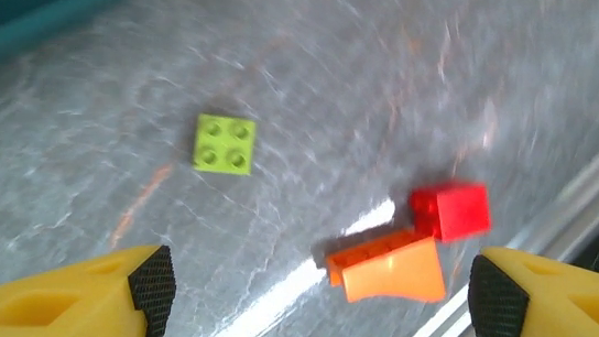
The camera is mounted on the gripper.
**If this photo were rotated 180 degrees, would the red lego at (x=450, y=209) end up right of centre?**
no

**If the camera image is displayed rotated a half-turn, which side, left or right, would the square yellow-green lego at (x=225, y=144) be on relative to the orange lego at (x=388, y=268)?**
right

**To make the red lego at (x=450, y=209) bump the square yellow-green lego at (x=225, y=144) by a sideways shove, should the shove go rightward or leftward, as the camera sees it?**
leftward

**Which of the square yellow-green lego at (x=225, y=144) or the orange lego at (x=388, y=268) sits with a smaller gap to the image's lower border?**
the orange lego

**If the photo is trimmed a little at a time from the bottom, which of the red lego at (x=450, y=209) or the square yellow-green lego at (x=225, y=144) gets cut off first?**
the red lego

**Scanning the photo from top to bottom, do you reach the orange lego at (x=388, y=268) after the red lego at (x=450, y=209)?**
yes

